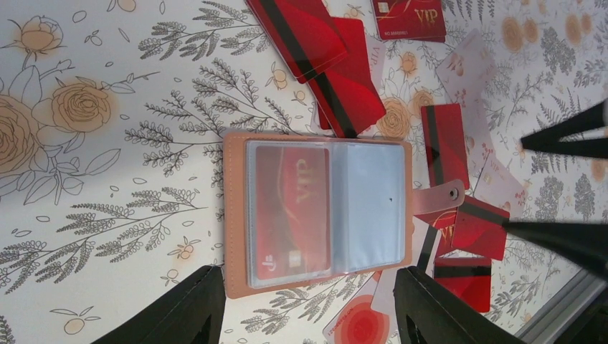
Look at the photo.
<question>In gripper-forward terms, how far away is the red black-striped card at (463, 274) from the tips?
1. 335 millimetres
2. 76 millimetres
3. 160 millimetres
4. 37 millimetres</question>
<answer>3</answer>
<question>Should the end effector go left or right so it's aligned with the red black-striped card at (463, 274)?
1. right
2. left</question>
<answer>1</answer>
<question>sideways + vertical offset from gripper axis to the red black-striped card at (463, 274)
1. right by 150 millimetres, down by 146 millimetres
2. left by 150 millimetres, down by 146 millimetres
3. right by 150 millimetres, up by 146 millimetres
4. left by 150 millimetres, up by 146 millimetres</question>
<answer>1</answer>
